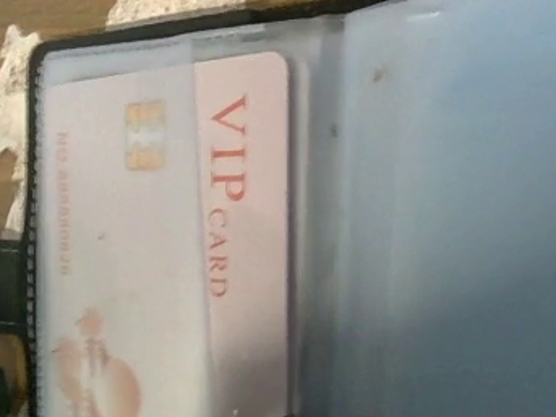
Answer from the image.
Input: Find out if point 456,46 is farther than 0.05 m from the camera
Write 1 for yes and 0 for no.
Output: 1
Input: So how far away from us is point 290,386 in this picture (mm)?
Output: 93 mm
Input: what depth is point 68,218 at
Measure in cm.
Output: 11.8 cm
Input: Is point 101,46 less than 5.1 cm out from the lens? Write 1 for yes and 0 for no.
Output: 0
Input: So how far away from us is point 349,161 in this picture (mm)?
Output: 87 mm
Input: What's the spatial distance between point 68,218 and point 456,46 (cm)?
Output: 7.6 cm
